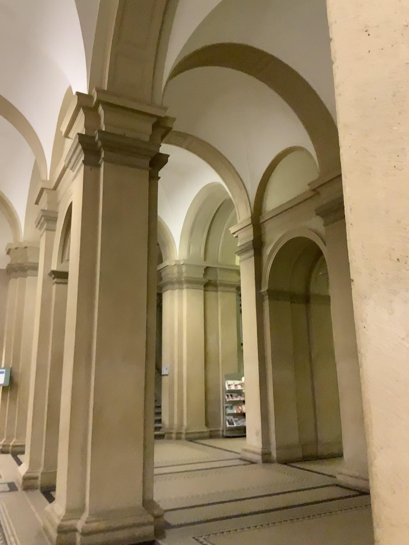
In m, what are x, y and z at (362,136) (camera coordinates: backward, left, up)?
(-1.38, -0.48, 0.40)

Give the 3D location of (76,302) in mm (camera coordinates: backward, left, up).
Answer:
(-4891, 1368, -385)

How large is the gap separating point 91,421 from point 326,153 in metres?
3.68

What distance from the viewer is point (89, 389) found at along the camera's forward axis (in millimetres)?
4617

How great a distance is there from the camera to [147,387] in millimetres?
4906

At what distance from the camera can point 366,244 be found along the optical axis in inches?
52.6

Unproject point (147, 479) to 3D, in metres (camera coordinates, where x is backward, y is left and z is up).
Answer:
(-4.76, 0.59, -2.23)

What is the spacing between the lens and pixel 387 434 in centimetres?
120

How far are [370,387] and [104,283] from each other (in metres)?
3.92

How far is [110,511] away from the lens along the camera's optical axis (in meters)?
4.40

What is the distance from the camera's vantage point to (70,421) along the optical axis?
4570 millimetres

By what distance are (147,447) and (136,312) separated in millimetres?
1431

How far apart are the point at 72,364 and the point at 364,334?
3.95 meters

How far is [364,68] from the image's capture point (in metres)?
1.41

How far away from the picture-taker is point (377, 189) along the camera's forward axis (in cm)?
131

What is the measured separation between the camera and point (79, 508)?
4355 mm
